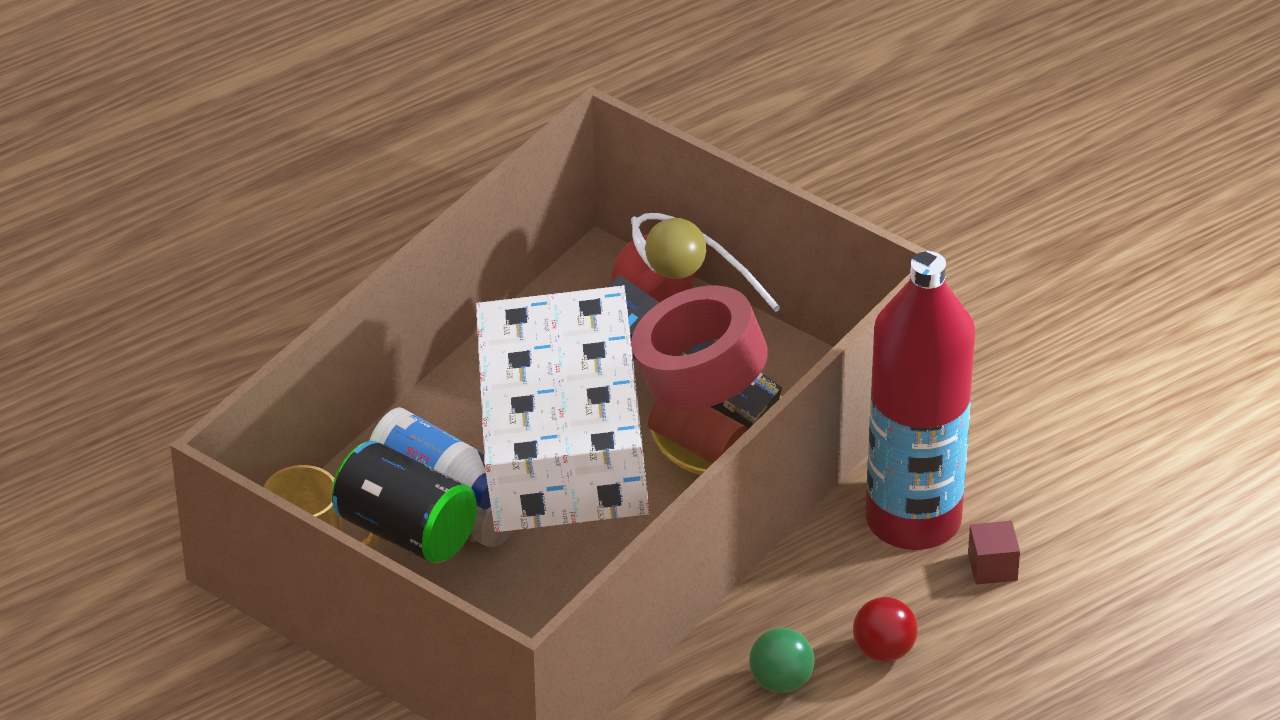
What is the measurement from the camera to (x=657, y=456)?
151.45 inches

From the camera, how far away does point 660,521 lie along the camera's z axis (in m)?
3.556

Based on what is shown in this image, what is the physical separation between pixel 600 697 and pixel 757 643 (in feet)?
0.476

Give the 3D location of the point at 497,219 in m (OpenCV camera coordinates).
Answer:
(-0.133, -0.131, 3.909)

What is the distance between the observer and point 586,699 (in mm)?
3576

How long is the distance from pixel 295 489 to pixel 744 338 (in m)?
0.424

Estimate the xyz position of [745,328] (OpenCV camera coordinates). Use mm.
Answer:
(93, -28, 3698)

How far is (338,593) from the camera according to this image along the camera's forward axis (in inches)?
141.41

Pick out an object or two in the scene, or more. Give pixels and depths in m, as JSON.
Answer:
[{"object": "ball", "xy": [781, 660], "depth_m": 3.603}]

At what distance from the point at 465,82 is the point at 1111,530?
2.863ft

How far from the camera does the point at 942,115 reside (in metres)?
4.196

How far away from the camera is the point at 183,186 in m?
4.124

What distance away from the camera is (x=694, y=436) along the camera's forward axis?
3.783m

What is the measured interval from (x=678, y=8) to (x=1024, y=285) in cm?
53.5

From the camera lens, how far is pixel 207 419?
3.647m

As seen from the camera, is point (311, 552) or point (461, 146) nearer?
point (311, 552)

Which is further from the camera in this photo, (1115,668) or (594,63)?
(594,63)

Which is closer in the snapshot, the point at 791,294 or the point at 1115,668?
the point at 1115,668
